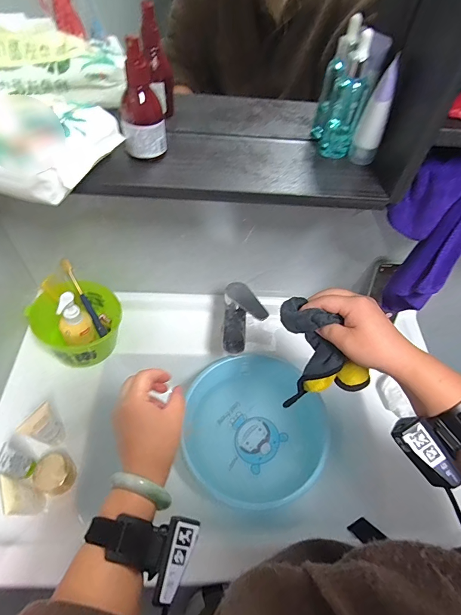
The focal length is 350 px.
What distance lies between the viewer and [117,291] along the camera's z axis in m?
0.711

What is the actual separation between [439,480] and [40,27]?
67.0cm

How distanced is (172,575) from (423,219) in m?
0.464

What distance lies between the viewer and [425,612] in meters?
0.222

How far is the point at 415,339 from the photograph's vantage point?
74.7 centimetres

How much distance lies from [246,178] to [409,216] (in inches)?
8.08

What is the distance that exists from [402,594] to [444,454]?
0.142 metres

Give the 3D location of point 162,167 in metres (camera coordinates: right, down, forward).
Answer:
(-0.078, -0.160, 0.402)

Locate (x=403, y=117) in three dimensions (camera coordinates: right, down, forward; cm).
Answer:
(18.9, -20.8, 38.4)

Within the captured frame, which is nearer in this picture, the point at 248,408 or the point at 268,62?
the point at 248,408

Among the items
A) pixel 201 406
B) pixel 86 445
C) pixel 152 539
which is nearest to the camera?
pixel 152 539

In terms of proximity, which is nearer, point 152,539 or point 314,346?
point 152,539

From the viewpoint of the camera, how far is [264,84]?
0.817m

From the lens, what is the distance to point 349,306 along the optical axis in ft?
1.251

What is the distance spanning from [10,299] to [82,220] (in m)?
0.188

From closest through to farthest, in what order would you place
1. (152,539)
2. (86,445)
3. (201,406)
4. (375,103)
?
(152,539) → (375,103) → (86,445) → (201,406)

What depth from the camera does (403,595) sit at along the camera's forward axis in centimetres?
23.9

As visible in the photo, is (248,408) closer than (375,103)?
No

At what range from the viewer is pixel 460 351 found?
5.235ft

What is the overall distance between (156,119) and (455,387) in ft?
1.363

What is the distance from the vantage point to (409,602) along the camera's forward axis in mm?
233

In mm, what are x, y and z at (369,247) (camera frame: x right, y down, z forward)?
(344, -148, 868)

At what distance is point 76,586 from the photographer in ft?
0.914
